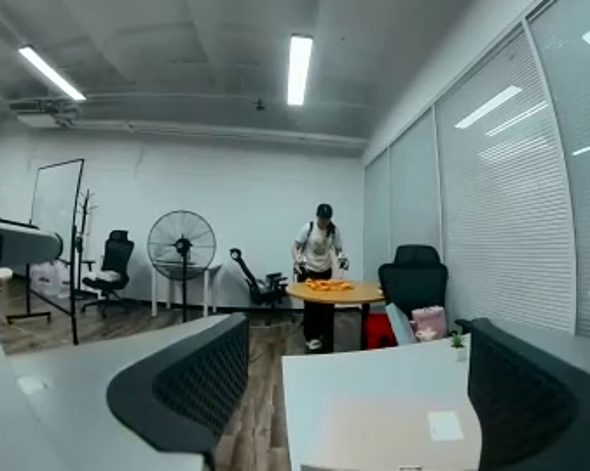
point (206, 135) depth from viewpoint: 3.81 meters
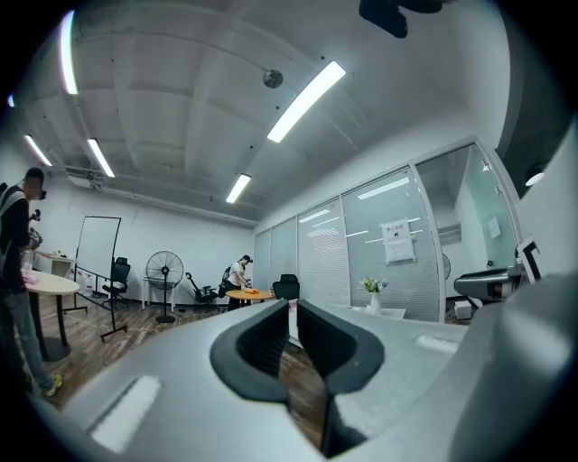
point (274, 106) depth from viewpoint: 1.77 meters
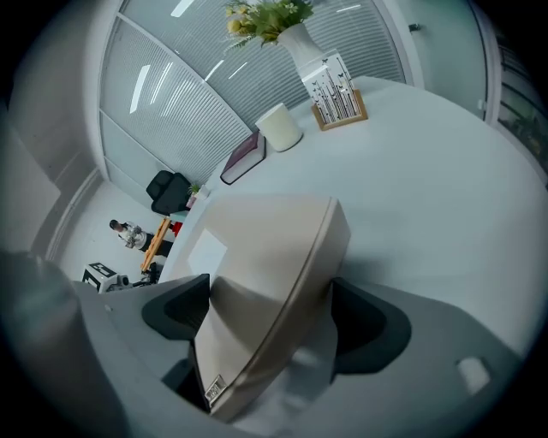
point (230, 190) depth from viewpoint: 0.37 meters
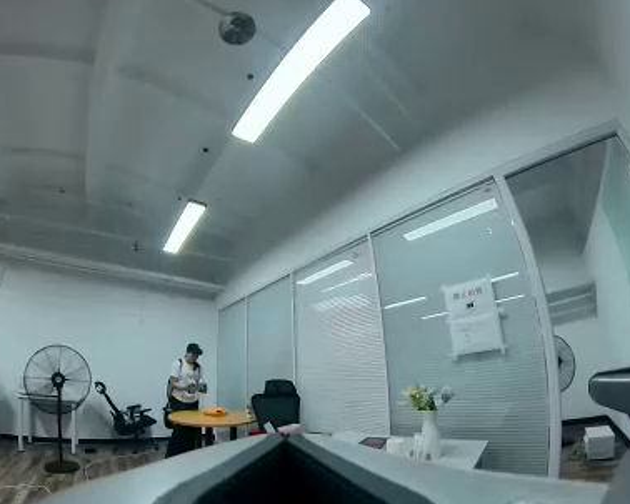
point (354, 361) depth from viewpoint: 1.95 meters
